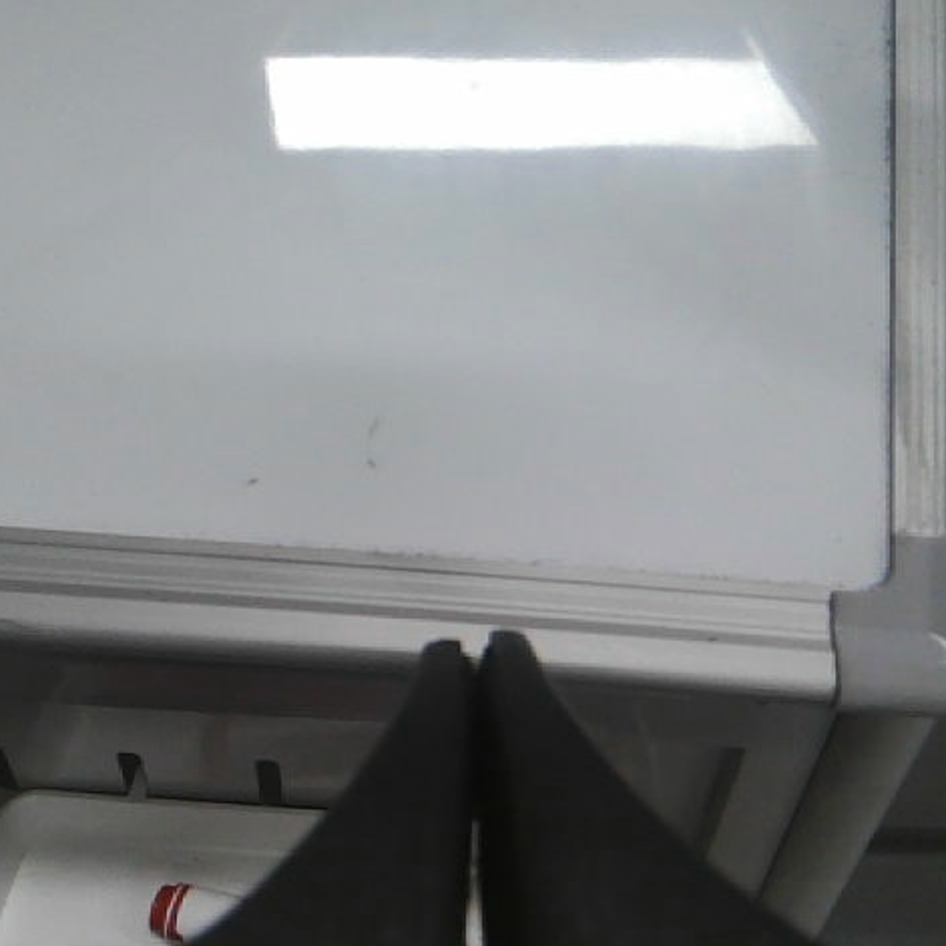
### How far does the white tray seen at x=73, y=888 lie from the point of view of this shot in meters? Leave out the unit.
0.294

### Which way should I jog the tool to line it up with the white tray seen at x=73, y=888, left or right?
left

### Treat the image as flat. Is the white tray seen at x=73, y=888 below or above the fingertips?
below

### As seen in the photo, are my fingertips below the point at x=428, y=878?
no

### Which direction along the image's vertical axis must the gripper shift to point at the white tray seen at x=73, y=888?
down

